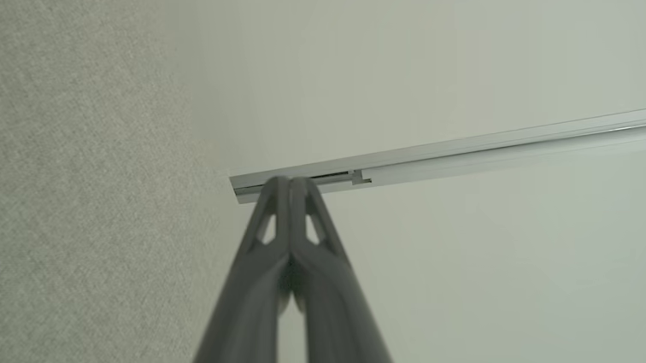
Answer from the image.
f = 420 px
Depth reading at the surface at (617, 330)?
Maybe 90.6 centimeters.
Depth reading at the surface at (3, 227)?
Maybe 15.8 centimeters.
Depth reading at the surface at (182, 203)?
Maybe 30.5 centimeters.
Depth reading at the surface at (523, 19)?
Maybe 63.2 centimeters.
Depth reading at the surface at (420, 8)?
Maybe 62.9 centimeters.
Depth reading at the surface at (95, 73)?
Maybe 22.7 centimeters.
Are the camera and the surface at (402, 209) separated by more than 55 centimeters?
yes
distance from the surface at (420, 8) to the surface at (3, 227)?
roughly 61.4 centimeters
